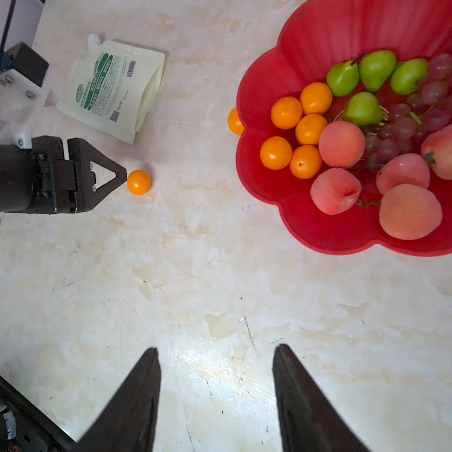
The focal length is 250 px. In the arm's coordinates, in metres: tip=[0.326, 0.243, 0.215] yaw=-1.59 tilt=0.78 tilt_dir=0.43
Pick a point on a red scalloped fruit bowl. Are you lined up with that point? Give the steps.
Red scalloped fruit bowl: at (333, 31)
Going straight down, the gripper lands at: (288, 304)
Offset right in the image ≈ 0.070 m
Offset up in the image ≈ 0.260 m
Image right, in the arm's axes = (cos(yaw), sin(yaw)) = (cos(-1.59), sin(-1.59)) = (-0.019, -1.000)
Image up, in the arm's axes = (-sin(yaw), cos(yaw)) = (1.000, -0.019)
Move = offset right × image right + offset up × image up = 0.070 × (-0.019, -1.000) + 0.260 × (1.000, -0.019) = (0.259, -0.075) m
Goal = tip + move = (0.326, 0.243) + (0.259, -0.075) = (0.585, 0.168) m
Distance to move = √(0.259² + (-0.075)²) = 0.270 m
Lined up (within 0.02 m)? 0.270 ≥ 0.02, so no
